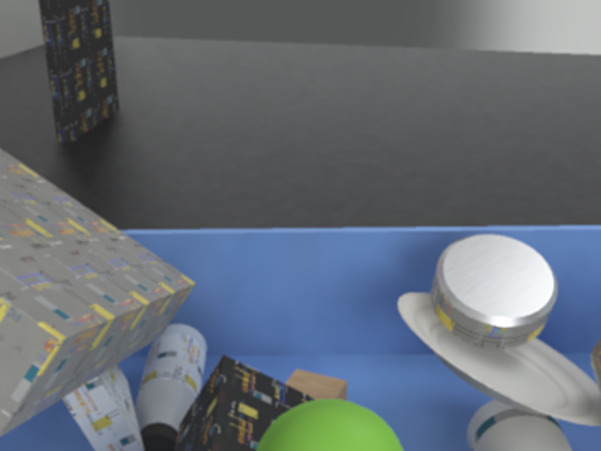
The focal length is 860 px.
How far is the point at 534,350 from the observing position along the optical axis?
64.1cm

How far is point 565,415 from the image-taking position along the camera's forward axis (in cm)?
53.6

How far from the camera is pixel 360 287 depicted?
0.72m

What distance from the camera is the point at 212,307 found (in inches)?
28.41

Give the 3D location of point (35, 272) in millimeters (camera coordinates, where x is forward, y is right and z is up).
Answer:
(413, -129, -23)

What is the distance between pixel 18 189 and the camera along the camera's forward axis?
0.57 metres

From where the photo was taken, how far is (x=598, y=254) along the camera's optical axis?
707 millimetres

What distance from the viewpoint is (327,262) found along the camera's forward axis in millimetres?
706

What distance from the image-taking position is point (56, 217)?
0.56 m

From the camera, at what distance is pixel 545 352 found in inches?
25.31
